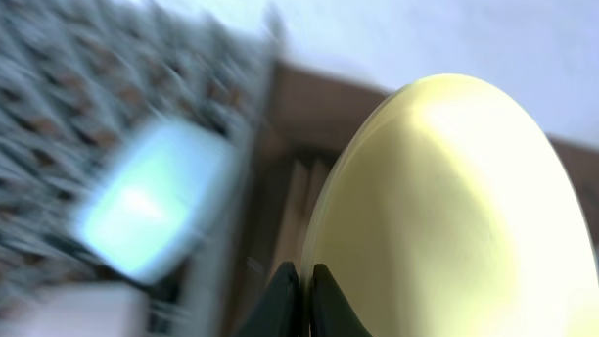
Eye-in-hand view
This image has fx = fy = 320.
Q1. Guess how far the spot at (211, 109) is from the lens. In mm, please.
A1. The depth is 343 millimeters.

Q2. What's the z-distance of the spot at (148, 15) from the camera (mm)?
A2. Roughly 365 millimeters.

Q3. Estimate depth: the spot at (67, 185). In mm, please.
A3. Depth: 280 millimeters.

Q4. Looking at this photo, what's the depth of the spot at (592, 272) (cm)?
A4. It's 16.8 centimeters away.

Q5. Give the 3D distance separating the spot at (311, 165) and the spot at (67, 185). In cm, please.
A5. Around 23.2 centimeters.

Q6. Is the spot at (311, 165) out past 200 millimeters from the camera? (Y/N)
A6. Y

